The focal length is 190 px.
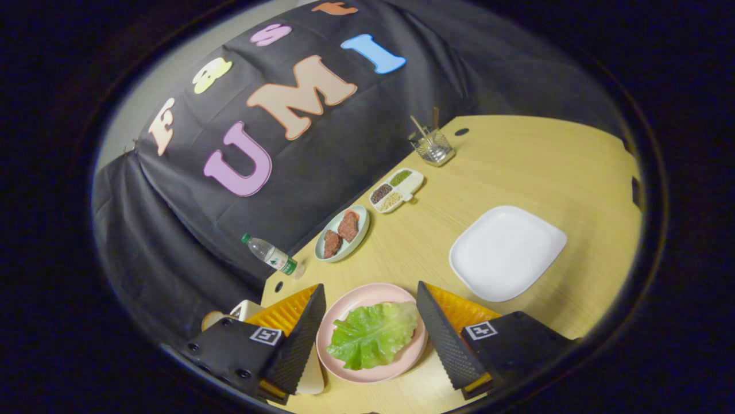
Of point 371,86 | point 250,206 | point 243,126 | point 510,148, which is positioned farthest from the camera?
point 250,206

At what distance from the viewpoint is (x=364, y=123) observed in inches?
27.08

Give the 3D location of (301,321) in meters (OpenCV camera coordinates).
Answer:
(-0.039, 0.068, 0.082)

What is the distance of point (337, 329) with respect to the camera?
230 millimetres

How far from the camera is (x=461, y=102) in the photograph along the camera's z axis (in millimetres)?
668

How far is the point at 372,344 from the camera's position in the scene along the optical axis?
18.2cm

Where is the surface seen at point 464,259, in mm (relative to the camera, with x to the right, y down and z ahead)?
(132, 73, 239)

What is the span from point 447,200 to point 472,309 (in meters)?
0.31

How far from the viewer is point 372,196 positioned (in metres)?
0.59

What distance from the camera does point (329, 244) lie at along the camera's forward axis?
0.53m

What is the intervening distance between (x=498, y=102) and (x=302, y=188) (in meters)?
1.09

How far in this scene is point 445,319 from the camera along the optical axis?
8.2 centimetres

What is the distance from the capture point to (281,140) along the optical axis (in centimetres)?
62.9

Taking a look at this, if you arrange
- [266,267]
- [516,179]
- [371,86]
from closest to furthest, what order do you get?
[516,179]
[371,86]
[266,267]

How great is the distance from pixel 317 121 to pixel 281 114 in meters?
0.15

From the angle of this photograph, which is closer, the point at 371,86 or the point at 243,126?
the point at 243,126

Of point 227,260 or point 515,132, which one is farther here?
point 227,260

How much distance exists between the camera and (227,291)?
598mm

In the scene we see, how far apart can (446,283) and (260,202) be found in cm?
77.1

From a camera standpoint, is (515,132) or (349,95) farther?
(349,95)

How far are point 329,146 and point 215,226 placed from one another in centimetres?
68.8

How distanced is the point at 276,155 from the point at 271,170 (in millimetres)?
73

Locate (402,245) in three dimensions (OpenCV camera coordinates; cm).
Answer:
(6.0, 7.1, 36.5)
